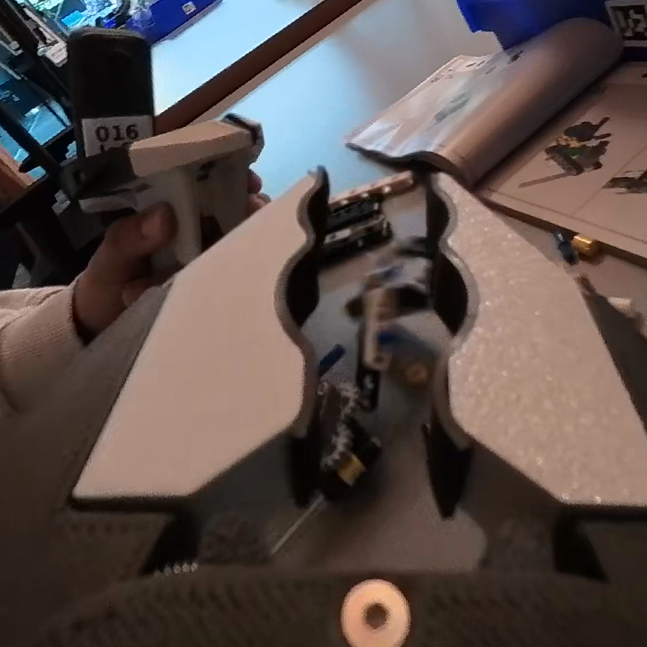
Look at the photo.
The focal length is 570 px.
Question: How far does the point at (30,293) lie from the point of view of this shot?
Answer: 0.364 m

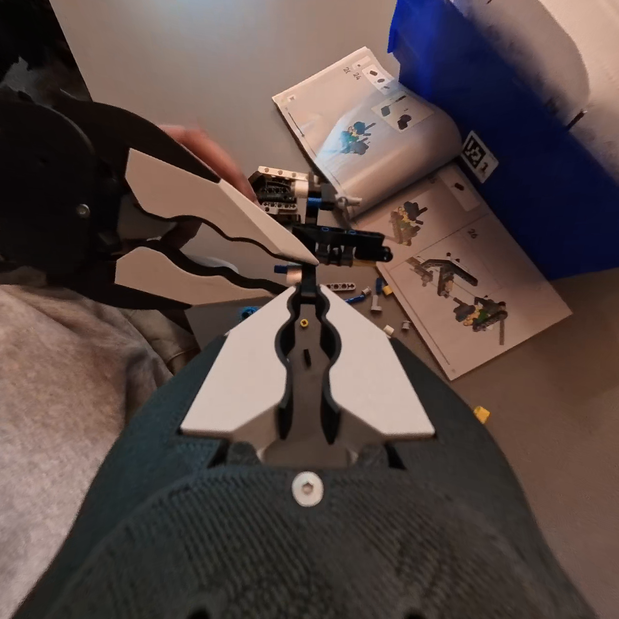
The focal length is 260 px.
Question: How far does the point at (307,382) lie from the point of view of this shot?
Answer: 0.255 m

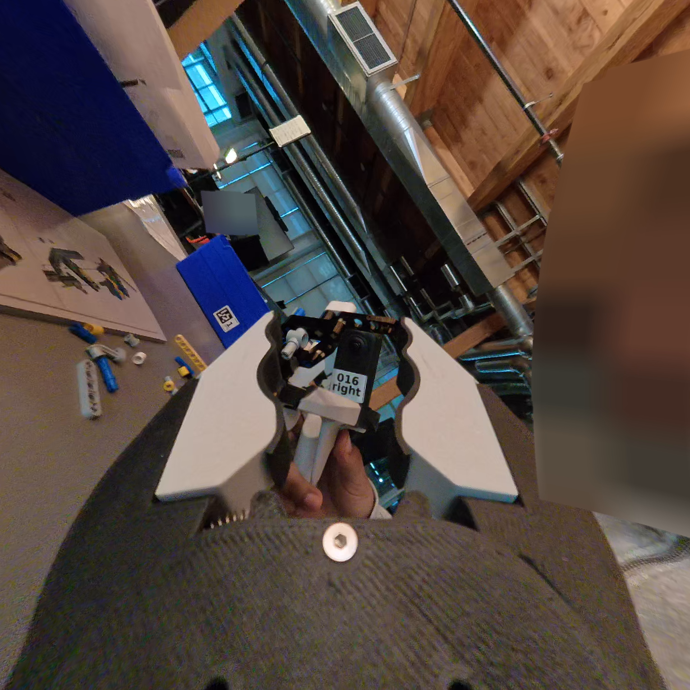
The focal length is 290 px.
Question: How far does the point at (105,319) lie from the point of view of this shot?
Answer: 0.210 m

